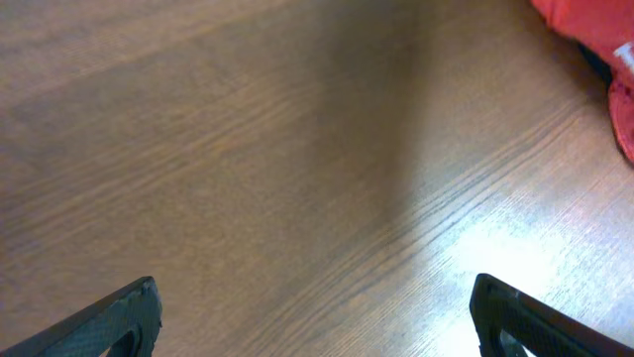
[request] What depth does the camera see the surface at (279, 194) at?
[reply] about 0.271m
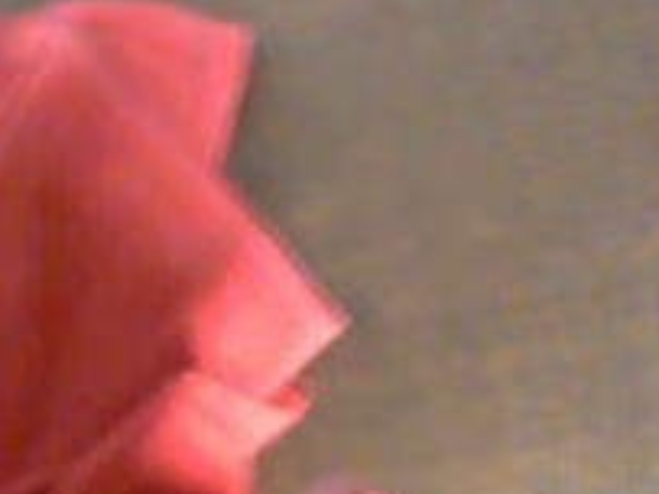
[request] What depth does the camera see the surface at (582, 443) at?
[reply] about 0.329m
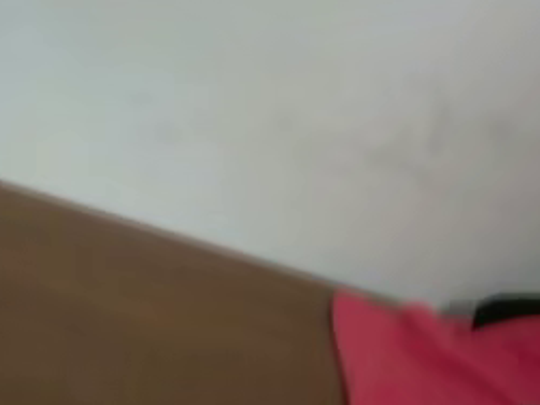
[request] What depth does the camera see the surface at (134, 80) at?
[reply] about 0.603m
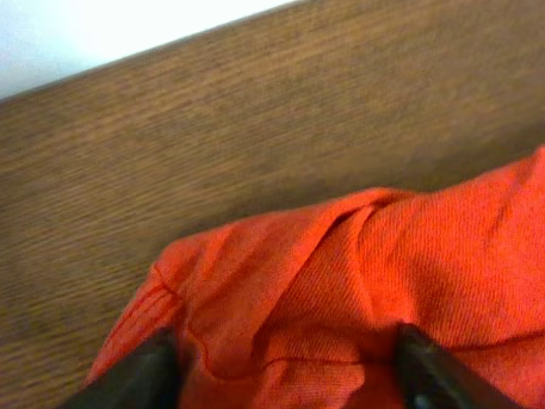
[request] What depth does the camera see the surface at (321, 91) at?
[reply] about 0.131m
